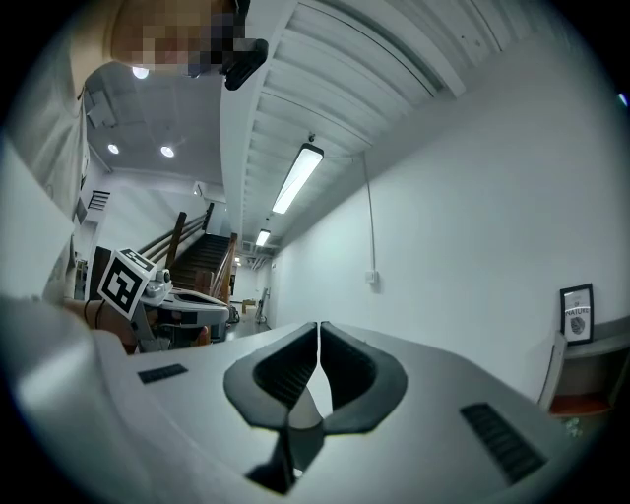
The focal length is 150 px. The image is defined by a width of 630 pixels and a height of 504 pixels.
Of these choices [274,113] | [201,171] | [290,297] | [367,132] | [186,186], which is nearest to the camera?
[274,113]

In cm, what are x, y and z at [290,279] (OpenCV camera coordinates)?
(-49.4, 55.3, 280.0)

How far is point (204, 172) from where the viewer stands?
405.1cm

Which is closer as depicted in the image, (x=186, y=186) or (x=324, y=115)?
(x=324, y=115)

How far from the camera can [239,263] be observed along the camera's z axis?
5254 millimetres

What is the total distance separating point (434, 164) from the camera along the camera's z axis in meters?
0.70

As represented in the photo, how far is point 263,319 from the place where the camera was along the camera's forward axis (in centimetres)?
434.3

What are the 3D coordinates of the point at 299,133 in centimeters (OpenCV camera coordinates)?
(-16.4, -113.0, 122.1)

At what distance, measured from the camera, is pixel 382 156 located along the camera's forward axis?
1.13 meters

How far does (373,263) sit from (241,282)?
5.32 metres

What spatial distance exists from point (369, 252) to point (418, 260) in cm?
40.9

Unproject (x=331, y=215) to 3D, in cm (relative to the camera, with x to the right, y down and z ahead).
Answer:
(17.9, -43.4, 180.4)

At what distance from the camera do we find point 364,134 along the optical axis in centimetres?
117.2

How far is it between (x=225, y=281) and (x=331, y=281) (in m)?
2.73

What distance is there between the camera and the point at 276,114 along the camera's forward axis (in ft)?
3.37

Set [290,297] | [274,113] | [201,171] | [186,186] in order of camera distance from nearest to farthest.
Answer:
[274,113] < [290,297] < [201,171] < [186,186]

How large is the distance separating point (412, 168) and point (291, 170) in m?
0.98

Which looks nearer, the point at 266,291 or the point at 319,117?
the point at 319,117

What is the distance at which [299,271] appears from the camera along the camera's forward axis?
96.67 inches

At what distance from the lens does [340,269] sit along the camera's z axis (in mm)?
1435

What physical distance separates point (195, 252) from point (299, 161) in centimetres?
424.4

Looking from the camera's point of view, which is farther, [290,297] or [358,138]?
[290,297]

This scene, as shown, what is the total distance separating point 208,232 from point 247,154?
16.591ft
